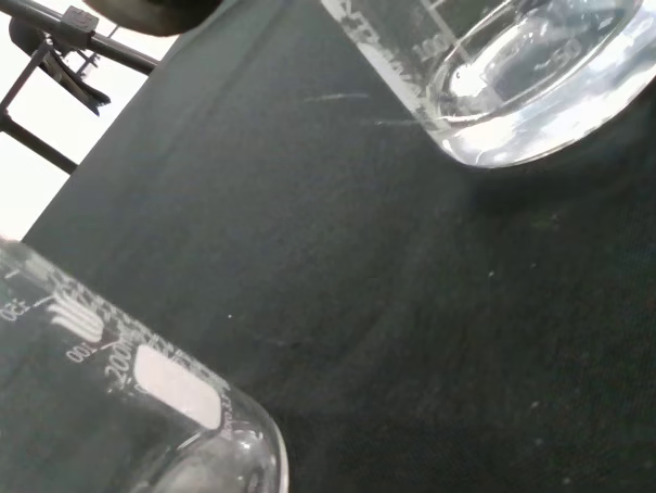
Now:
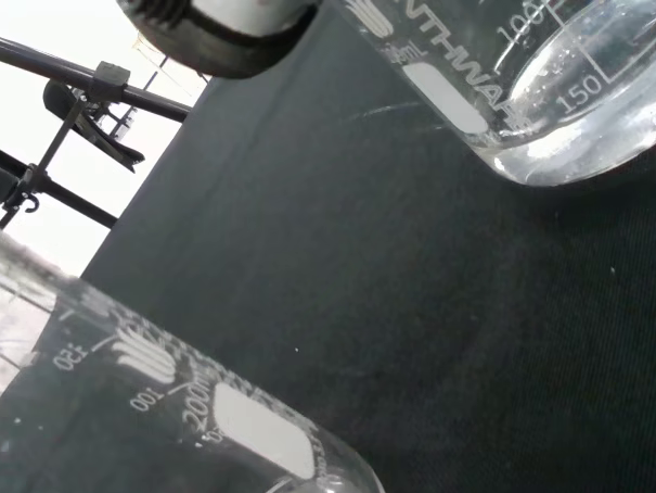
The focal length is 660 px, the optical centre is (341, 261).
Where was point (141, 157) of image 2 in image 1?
[107, 100]
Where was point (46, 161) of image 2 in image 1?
[8, 99]
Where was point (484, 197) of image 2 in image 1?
[405, 193]
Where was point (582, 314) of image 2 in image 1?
[462, 307]
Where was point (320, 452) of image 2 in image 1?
[228, 408]
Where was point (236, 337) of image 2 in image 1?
[177, 298]
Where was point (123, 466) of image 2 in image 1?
[51, 408]
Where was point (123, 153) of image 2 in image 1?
[88, 94]
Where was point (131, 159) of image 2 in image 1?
[97, 101]
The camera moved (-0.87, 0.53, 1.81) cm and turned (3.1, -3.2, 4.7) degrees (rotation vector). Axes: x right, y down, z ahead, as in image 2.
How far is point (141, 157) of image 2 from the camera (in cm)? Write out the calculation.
Match in image 1: (107, 100)
Lens distortion: small
Corrected for the turn = (107, 100) rotated by (-3.1, 3.2, -4.7) degrees = (139, 157)
Disparity in x = 139 - 141 = -2 px, too small to triangulate
Depth ≈ 241.8 cm
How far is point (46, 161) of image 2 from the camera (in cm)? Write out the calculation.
Match in image 1: (8, 99)
Lens distortion: small
Corrected for the turn = (8, 99) rotated by (-3.1, 3.2, -4.7) degrees = (46, 165)
Disparity in y = 165 - 161 = 4 px, too small to triangulate
Depth ≈ 70.5 cm
